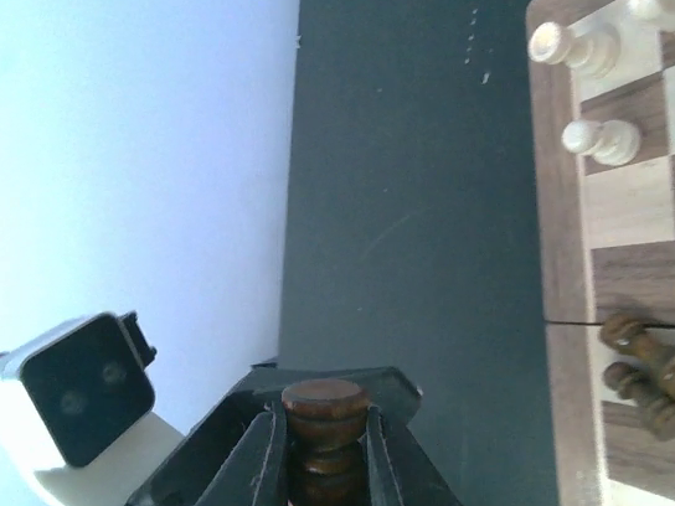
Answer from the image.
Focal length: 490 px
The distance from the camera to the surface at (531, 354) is 24.9 centimetres.
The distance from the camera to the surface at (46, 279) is 49.9 centimetres.
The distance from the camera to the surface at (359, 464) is 8.5 centimetres.
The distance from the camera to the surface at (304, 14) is 48.9 centimetres.
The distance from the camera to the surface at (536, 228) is 24.7 centimetres.
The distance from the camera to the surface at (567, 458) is 20.3 centimetres.
